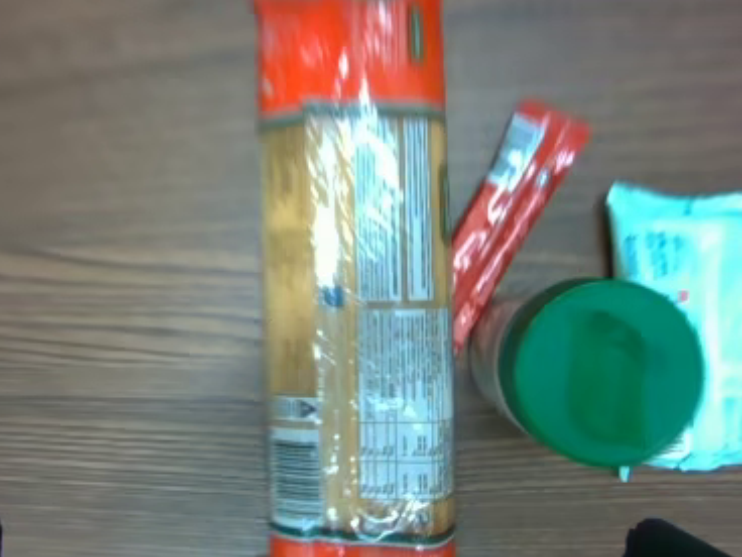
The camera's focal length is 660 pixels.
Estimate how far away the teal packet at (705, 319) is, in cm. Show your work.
True span ~ 12.3 cm
Edge pixels: (705, 196), (705, 469)
Span in pixels = 469 - 196 = 273 px
Distance = focal length * true span / span in pixels = 660 * 12.3 / 273 = 29.7 cm
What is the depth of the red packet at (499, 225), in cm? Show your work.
True span ~ 2.9 cm
Edge pixels: (468, 206), (523, 240)
Span in pixels = sqrt((523 - 468)**2 + (240 - 206)**2) = 65 px
Distance = focal length * true span / span in pixels = 660 * 2.9 / 65 = 29.4 cm
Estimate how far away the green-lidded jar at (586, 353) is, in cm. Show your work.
True span ~ 6.3 cm
Edge pixels: (586, 279), (586, 463)
Span in pixels = 463 - 279 = 184 px
Distance = focal length * true span / span in pixels = 660 * 6.3 / 184 = 22.6 cm
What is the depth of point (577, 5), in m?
0.301
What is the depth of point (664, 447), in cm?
22.3
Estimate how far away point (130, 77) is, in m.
0.312
